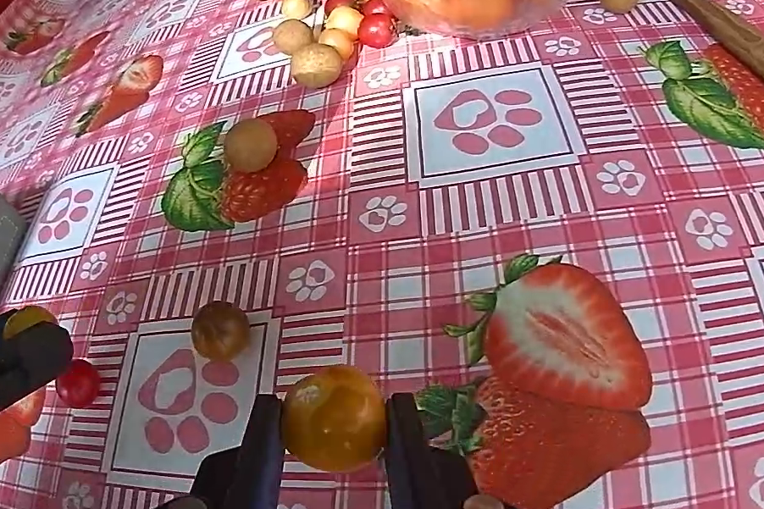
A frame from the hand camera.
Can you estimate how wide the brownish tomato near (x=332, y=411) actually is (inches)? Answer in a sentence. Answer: The real width of the brownish tomato near (x=332, y=411) is roughly 0.9in.
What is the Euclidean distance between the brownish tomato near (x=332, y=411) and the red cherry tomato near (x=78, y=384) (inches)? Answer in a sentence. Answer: As the crow flies, the brownish tomato near (x=332, y=411) to the red cherry tomato near (x=78, y=384) is 5.5in.
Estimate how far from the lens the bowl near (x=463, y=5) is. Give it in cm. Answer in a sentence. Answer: In camera coordinates, the bowl near (x=463, y=5) has a depth of 21.7cm.
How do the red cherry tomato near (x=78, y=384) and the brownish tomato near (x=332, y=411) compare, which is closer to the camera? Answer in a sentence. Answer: Looking at the red cherry tomato near (x=78, y=384) and the brownish tomato near (x=332, y=411), the camera sits closer to the brownish tomato.
